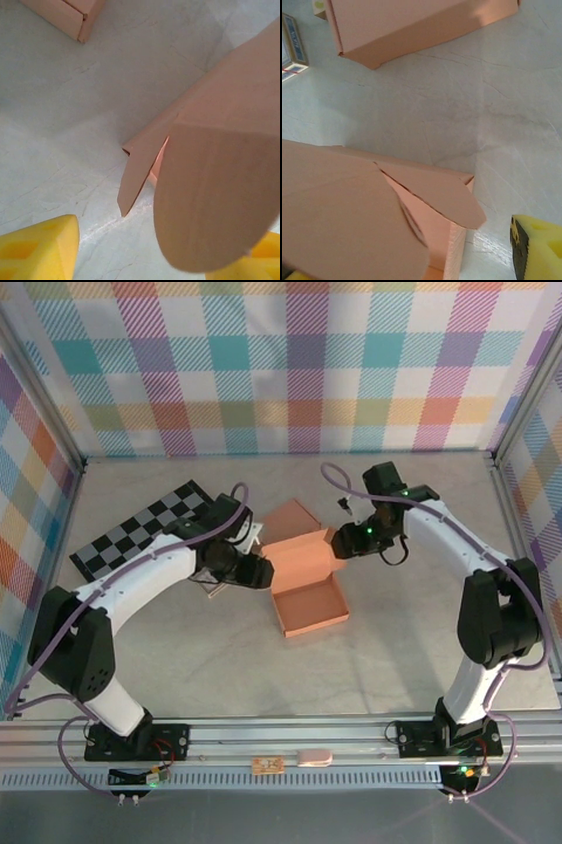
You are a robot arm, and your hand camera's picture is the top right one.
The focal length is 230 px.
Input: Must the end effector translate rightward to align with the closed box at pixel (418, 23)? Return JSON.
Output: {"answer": false}
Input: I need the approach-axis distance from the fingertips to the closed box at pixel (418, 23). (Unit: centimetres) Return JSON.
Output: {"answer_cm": 12.6}
